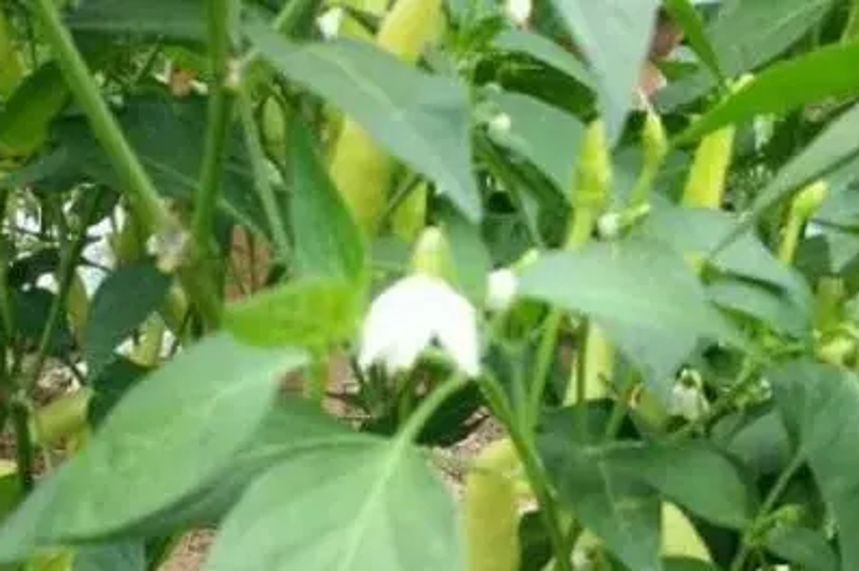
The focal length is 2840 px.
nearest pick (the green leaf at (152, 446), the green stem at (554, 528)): the green leaf
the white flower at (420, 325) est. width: 2.0 centimeters
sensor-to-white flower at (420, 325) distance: 51.5 centimeters
